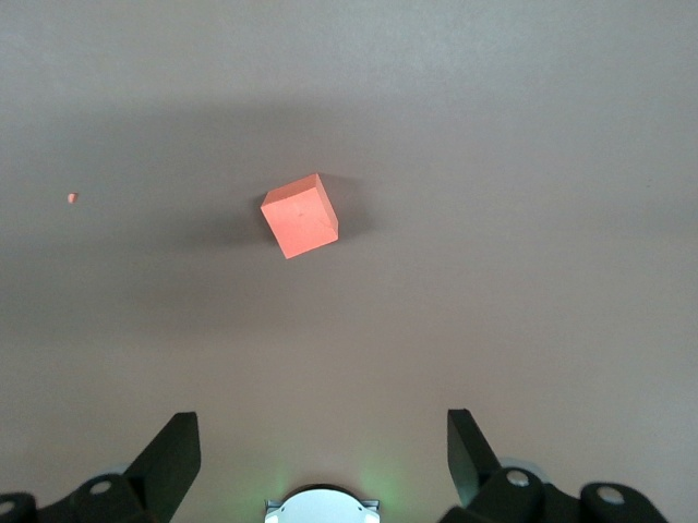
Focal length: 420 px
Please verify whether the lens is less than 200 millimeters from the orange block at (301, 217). No
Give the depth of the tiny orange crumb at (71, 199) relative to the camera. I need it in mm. Approx. 479 millimeters
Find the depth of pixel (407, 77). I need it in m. Approx. 0.427 meters
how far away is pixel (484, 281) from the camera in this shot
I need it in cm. Approx. 52.4 centimeters
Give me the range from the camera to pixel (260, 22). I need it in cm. Approx. 40.6 centimeters
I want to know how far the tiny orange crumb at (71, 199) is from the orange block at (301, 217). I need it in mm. Approx. 276 millimeters
